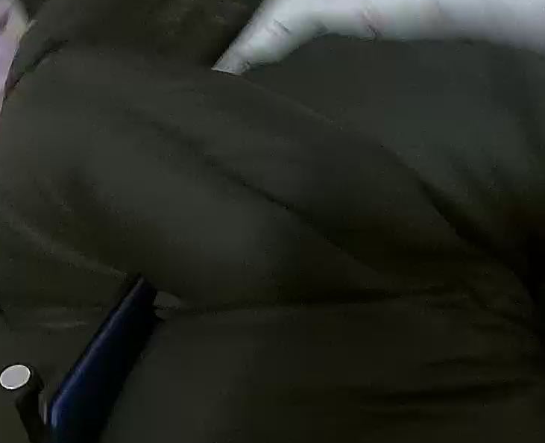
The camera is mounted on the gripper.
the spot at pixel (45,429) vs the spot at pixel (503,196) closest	The spot at pixel (45,429)
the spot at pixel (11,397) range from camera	7.0 cm
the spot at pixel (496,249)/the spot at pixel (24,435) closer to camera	The spot at pixel (24,435)
